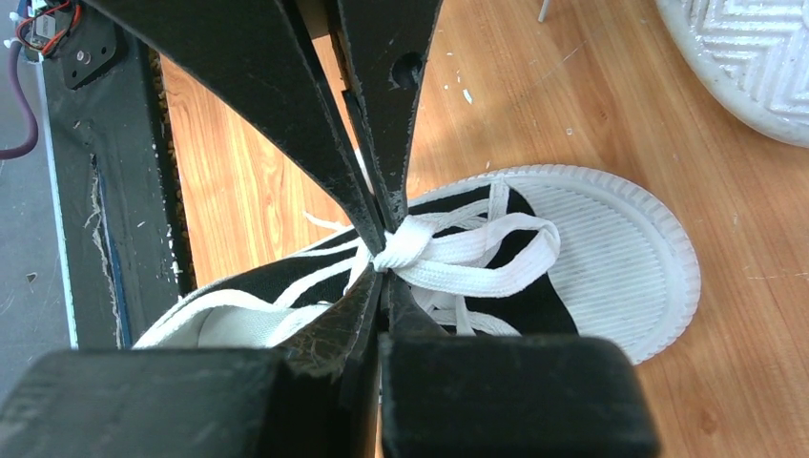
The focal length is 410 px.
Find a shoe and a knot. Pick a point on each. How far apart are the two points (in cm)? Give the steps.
Shoe: at (540, 248), depth ≈ 13.7 cm
Knot: at (408, 242), depth ≈ 12.6 cm
Offset in the image plane ≈ 4.5 cm
Depth offset = 13.7 - 12.6 = 1.1 cm
Straight-line distance = sqrt(offset in the image plane^2 + depth offset^2) = sqrt(4.5^2 + 1.1^2) = 4.6 cm
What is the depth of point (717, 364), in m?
0.16
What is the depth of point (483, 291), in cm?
12.3
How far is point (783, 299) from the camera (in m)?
0.15
